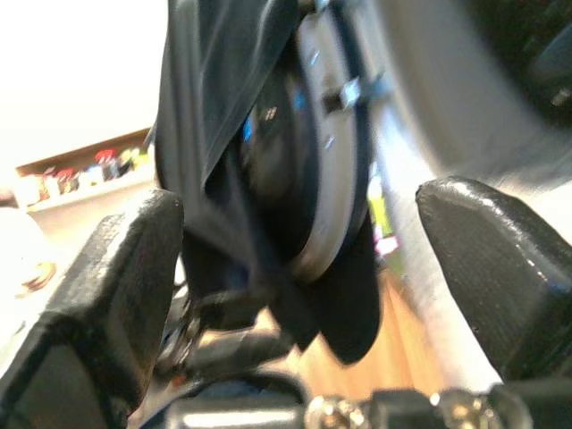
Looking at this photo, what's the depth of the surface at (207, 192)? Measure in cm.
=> 37.4 cm
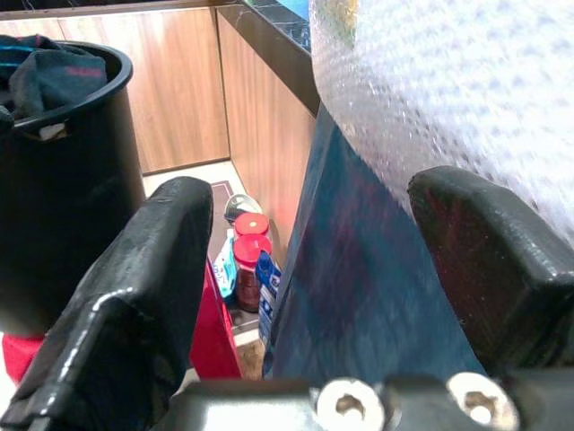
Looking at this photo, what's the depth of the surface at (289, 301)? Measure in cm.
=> 49.2 cm
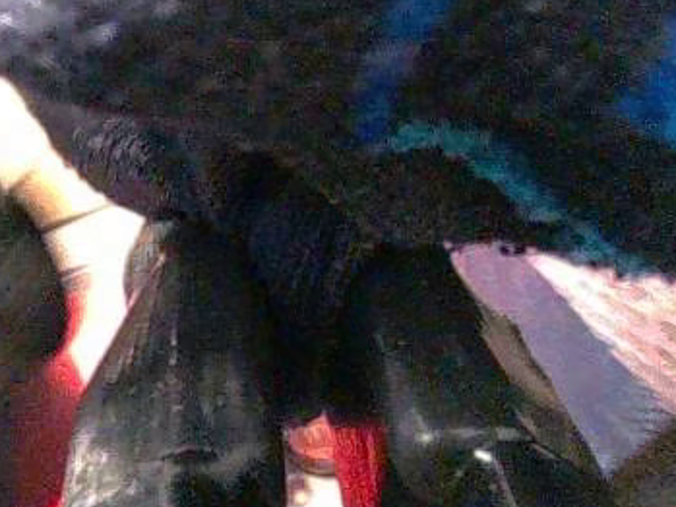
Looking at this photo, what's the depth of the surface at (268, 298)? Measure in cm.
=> 7.3 cm
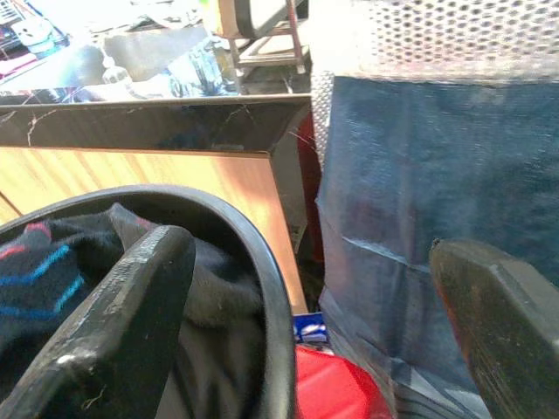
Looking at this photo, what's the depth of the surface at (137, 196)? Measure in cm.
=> 24.4 cm
